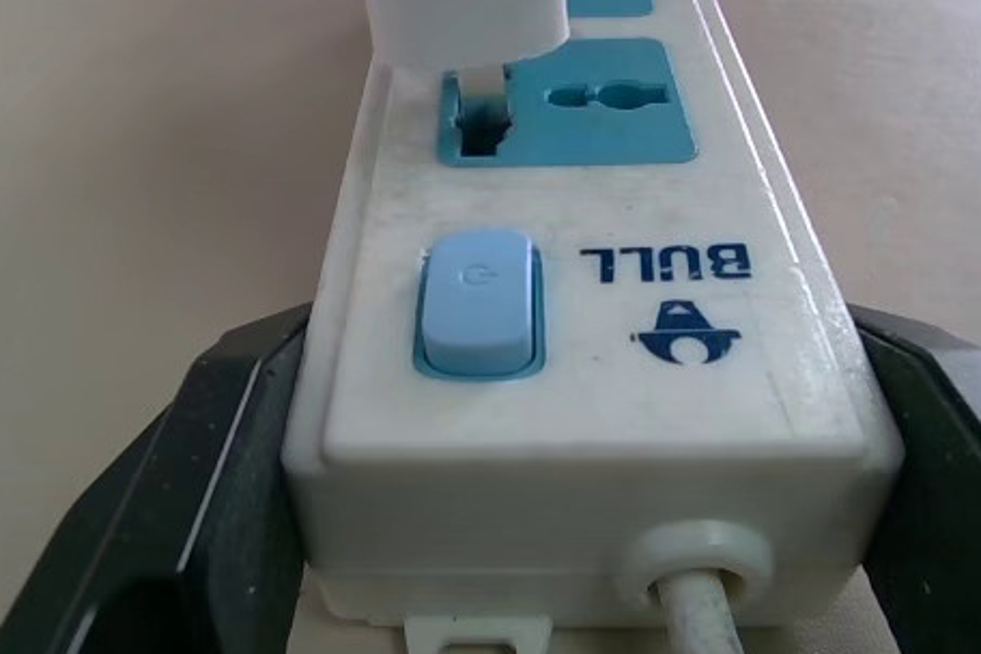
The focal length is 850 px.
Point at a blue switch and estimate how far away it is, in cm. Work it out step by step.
Location: (478, 306)
Opposite edges: (418, 304), (541, 304)
Size in the image = 541 - 418 = 123 px
True size ≈ 1.3 cm
Depth = focal length · true size / size in the image = 850 · 1.3 / 123 = 9.0 cm
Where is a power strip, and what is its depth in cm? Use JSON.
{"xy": [655, 332], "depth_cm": 8.6}
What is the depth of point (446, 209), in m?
0.102
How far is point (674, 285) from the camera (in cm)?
9.1
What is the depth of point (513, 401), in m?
0.080
